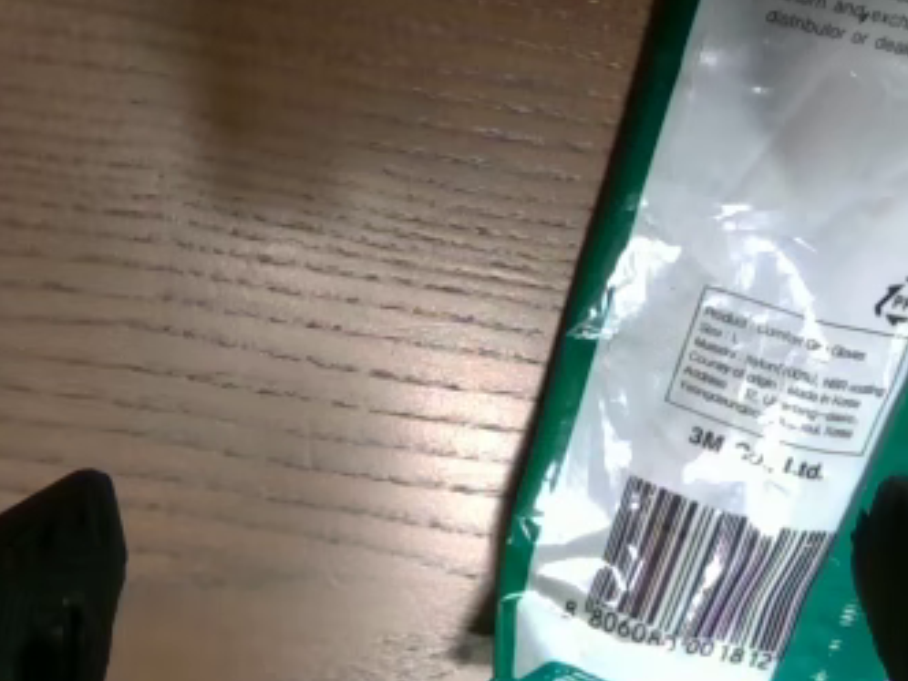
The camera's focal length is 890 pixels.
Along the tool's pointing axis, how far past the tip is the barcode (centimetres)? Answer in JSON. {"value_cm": 4}
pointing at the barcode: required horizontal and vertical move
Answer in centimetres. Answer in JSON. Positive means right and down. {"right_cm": 4, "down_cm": 5}
